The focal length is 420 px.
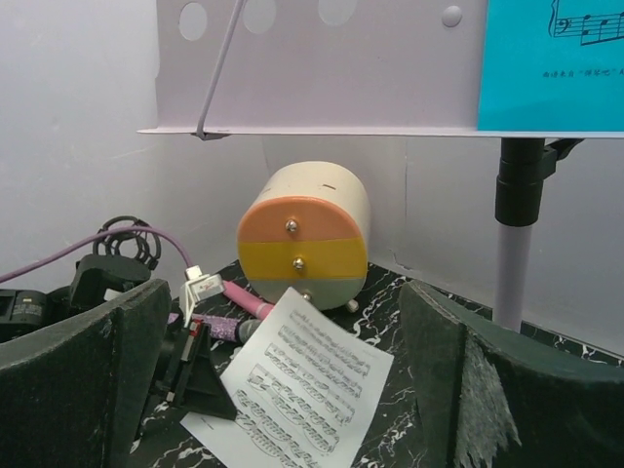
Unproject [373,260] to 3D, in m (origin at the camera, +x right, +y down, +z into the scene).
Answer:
(0.136, 0.059, 0.935)

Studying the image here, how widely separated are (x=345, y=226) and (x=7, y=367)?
630 mm

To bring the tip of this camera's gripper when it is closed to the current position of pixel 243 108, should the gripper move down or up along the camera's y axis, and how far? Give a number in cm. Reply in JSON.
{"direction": "up", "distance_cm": 8.8}

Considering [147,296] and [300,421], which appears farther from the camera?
[300,421]

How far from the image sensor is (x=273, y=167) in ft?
3.504

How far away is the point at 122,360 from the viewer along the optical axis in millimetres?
110

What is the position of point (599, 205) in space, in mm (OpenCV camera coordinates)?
(396, -40, 585)

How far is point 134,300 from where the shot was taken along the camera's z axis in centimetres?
12.0

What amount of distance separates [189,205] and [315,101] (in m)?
0.772

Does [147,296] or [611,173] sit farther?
[611,173]

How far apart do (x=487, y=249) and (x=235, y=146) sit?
1.946 ft

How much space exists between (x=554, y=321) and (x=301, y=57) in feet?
2.191

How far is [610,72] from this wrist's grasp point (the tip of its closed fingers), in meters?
0.148

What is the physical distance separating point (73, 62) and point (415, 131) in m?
0.730

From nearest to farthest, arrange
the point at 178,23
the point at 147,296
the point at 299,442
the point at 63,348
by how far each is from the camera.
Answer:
the point at 63,348 → the point at 147,296 → the point at 178,23 → the point at 299,442

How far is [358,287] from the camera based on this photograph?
29.37 inches

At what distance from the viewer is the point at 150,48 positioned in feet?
2.617

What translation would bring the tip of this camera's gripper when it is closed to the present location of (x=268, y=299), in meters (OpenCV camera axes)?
(-0.072, 0.106, 0.654)

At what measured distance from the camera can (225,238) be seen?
1.034 m

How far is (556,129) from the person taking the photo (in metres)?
0.171

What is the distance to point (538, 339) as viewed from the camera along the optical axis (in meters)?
0.679

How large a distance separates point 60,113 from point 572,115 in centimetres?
78.1

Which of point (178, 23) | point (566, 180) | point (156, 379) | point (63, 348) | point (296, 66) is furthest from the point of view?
point (566, 180)

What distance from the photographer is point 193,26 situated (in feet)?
0.772

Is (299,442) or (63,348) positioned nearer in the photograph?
(63,348)

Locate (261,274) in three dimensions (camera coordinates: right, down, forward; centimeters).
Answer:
(-9.2, 7.4, 77.0)

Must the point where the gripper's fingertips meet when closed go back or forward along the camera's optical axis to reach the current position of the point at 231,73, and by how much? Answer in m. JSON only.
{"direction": "forward", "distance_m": 0.083}
